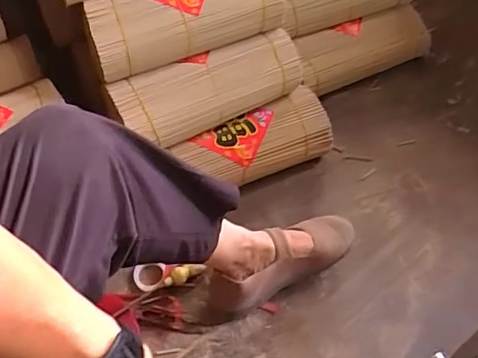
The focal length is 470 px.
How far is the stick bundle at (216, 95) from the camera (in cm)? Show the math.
Opposite edges: (122, 121), (301, 63)
Physical size ~ 31.0 cm
Size in the image = sqrt((301 - 122)**2 + (121 - 63)**2) = 188 px
Distance = focal length * physical size / size in the image = 470 * 31.0 / 188 = 77.5 cm
